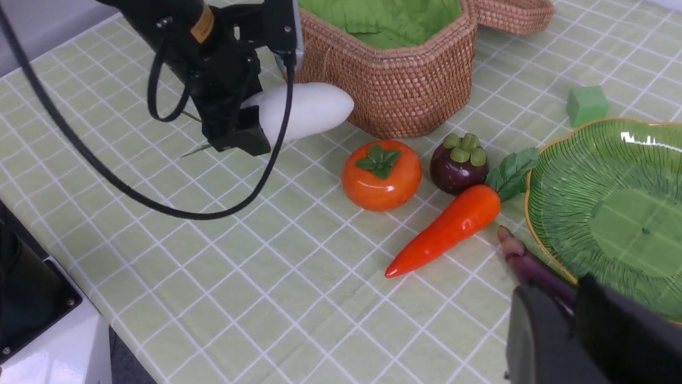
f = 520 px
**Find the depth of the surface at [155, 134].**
0.724 metres or so.

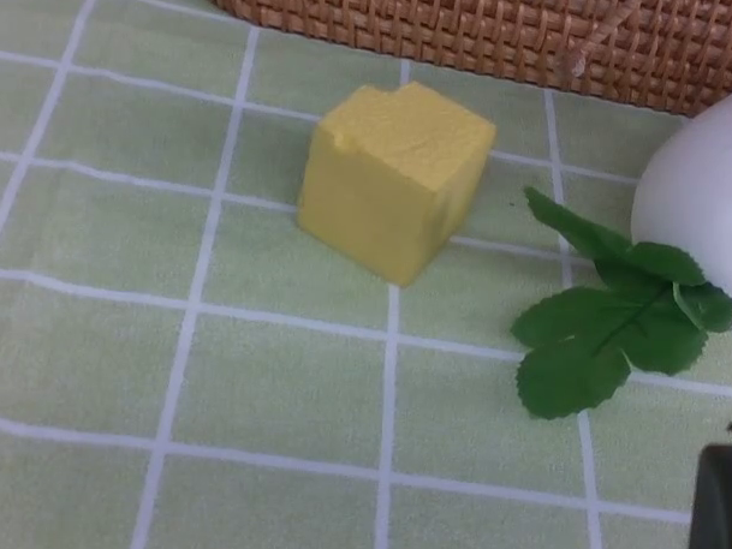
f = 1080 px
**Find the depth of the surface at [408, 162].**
0.253 metres or so.

